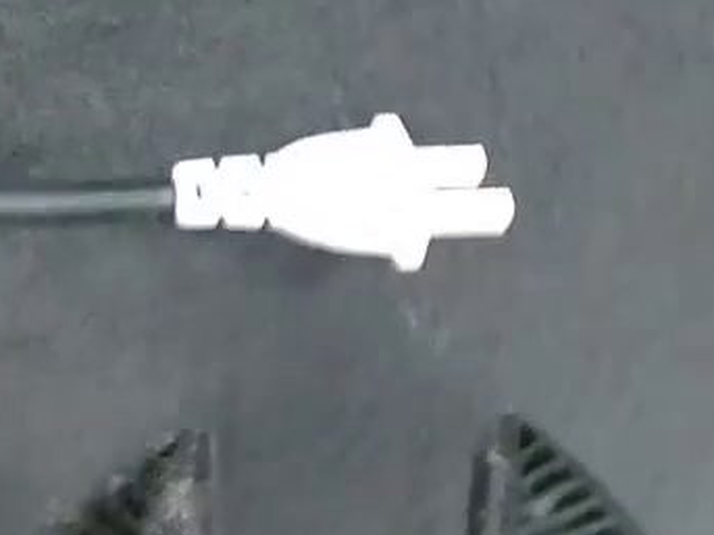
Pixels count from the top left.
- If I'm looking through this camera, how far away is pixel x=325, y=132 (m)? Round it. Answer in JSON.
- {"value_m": 0.16}
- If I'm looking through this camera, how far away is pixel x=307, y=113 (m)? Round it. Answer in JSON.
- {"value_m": 0.16}
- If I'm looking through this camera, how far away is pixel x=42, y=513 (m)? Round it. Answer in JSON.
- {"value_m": 0.16}
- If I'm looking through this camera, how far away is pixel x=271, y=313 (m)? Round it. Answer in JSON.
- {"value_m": 0.17}
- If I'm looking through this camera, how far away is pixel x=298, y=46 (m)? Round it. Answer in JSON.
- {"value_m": 0.15}
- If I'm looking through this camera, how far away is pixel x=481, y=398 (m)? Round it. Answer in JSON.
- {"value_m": 0.20}
